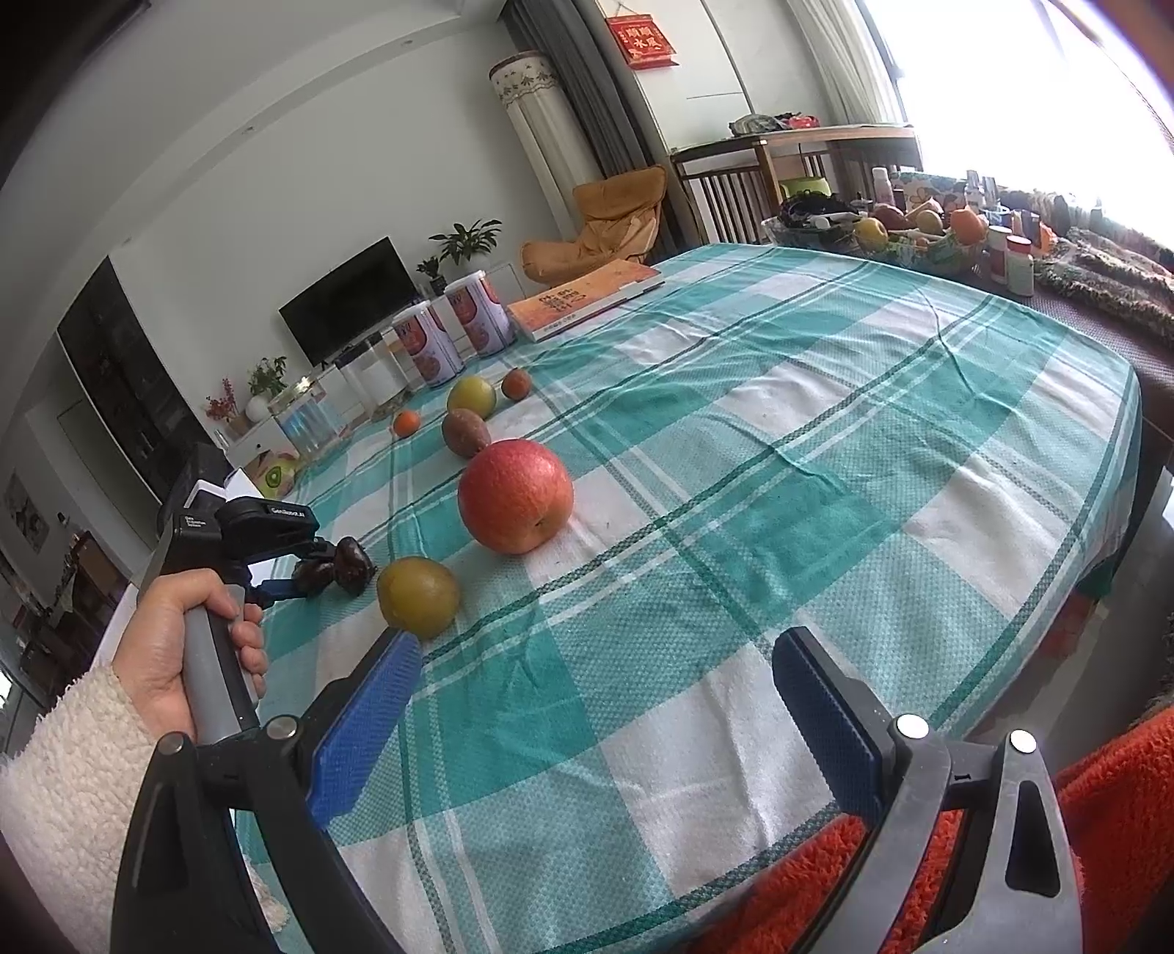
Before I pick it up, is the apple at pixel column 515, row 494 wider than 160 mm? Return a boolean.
false
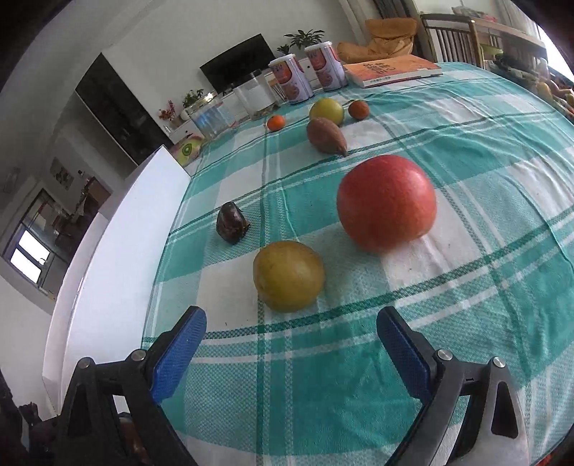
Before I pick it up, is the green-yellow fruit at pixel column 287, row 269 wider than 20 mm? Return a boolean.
true
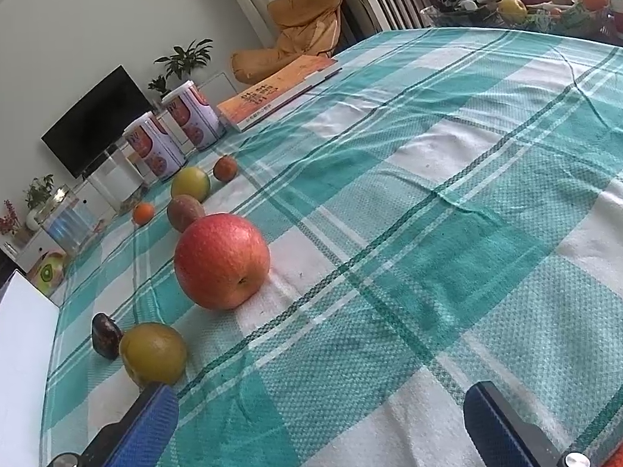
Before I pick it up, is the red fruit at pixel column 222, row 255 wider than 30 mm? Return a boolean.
true
